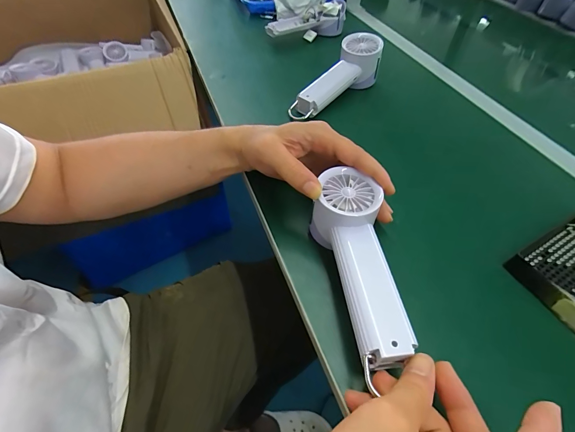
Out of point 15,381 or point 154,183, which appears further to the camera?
point 154,183

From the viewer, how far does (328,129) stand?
11.64 inches

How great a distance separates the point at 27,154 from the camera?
0.959ft

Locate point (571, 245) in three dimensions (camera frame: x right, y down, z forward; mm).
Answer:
(285, 29, 305)

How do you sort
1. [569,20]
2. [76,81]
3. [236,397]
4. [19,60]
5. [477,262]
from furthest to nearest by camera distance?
[19,60] → [569,20] → [76,81] → [236,397] → [477,262]

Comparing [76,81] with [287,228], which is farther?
[76,81]

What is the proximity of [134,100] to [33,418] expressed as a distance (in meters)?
0.505

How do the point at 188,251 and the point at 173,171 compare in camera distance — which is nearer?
the point at 173,171

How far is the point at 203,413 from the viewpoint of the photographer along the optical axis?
1.170ft

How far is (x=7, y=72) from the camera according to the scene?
741 mm

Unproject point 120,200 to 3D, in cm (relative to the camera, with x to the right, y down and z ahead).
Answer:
(-19.7, -1.9, 35.7)

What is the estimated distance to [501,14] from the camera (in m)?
0.819

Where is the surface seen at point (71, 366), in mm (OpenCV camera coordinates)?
(-204, 142, 288)

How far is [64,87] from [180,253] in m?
0.765

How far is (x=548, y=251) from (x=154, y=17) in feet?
3.487

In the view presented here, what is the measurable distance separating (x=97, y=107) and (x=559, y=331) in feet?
2.377

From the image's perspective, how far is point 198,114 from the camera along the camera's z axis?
1.906 ft

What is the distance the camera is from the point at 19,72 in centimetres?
75.1

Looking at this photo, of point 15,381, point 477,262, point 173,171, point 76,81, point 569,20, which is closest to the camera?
point 15,381

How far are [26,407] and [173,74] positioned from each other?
0.533 meters

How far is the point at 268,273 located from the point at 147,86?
0.414 metres

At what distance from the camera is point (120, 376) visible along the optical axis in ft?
1.109

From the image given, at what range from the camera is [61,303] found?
0.369 metres
